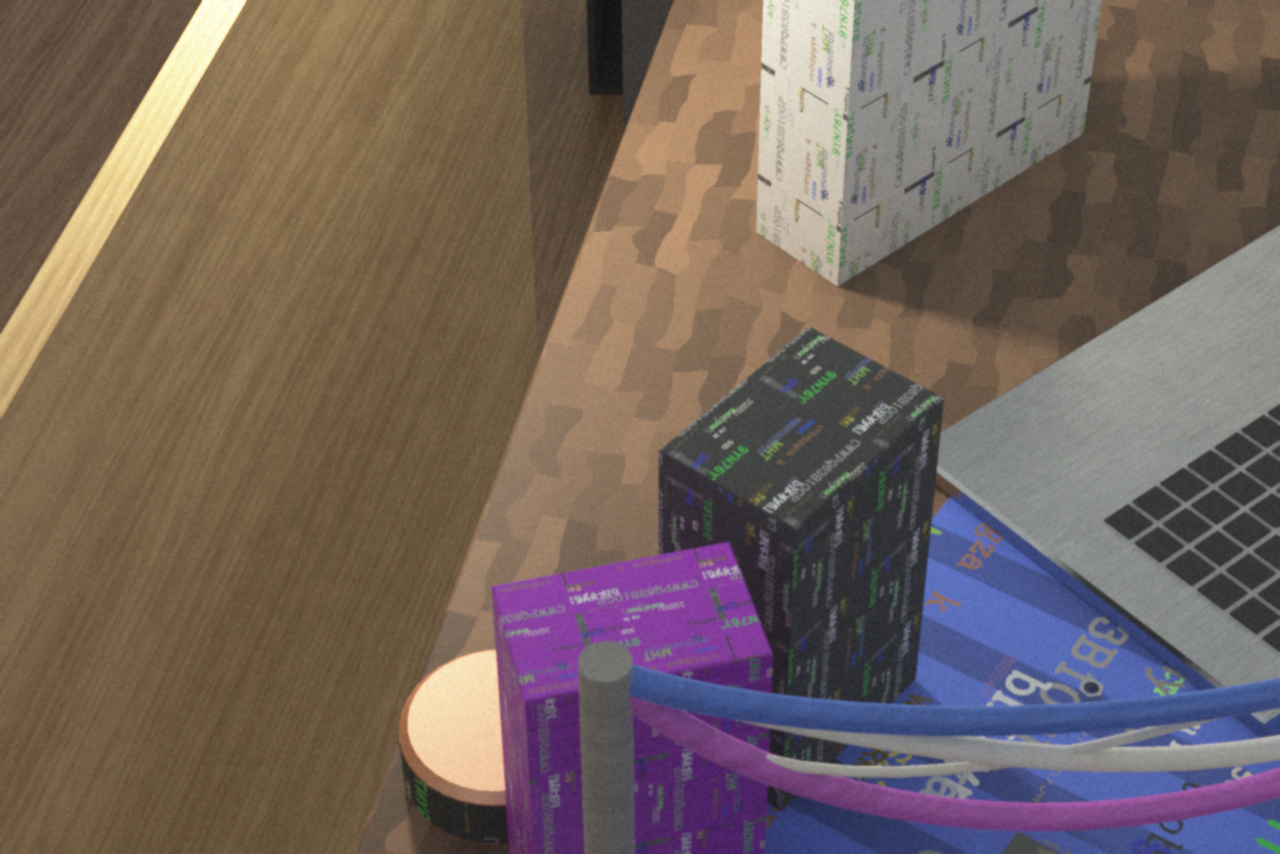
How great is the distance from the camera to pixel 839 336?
4.317 feet

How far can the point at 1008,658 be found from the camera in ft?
3.787

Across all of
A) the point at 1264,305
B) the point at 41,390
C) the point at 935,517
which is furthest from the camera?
the point at 1264,305

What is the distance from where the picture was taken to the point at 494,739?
1.080 metres

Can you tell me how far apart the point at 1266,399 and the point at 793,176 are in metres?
0.262

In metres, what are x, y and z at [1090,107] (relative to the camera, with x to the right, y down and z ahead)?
(0.253, -0.179, 1.455)

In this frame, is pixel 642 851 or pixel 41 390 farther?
pixel 41 390

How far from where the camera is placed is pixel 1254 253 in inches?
52.72

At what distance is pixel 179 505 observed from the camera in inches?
49.52

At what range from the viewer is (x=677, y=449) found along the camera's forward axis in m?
1.007

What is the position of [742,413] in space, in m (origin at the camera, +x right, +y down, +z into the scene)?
(0.040, -0.005, 1.022)

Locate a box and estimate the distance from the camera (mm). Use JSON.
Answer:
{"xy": [816, 519], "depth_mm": 986}

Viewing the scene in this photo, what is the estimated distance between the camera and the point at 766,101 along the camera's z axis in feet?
4.308

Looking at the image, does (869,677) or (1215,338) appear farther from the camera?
(1215,338)

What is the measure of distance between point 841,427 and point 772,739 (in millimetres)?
140

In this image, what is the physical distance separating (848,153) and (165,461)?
36.6cm

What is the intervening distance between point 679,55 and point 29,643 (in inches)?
22.63

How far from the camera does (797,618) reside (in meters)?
1.014
